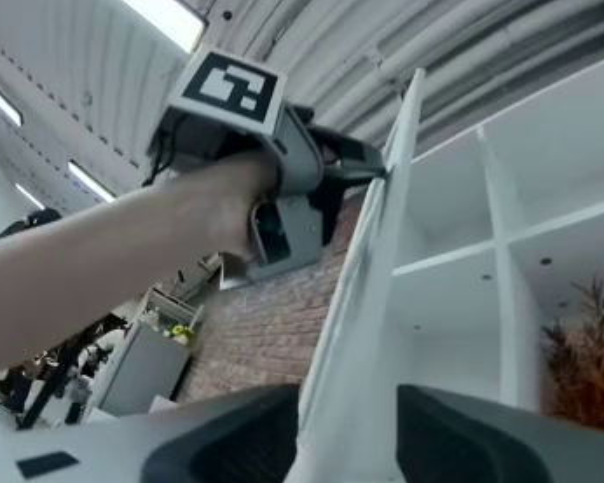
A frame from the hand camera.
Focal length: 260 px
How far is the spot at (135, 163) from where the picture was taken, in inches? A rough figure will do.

The spot at (135, 163) sits about 115 inches away.

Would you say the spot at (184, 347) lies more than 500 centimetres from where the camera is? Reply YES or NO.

NO

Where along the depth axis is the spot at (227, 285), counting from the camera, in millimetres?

Depth: 197 millimetres.

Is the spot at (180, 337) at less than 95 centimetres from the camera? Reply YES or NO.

NO

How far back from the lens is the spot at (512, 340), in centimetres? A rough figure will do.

18 centimetres.

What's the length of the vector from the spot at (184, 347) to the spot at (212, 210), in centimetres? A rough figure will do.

roughly 249 centimetres

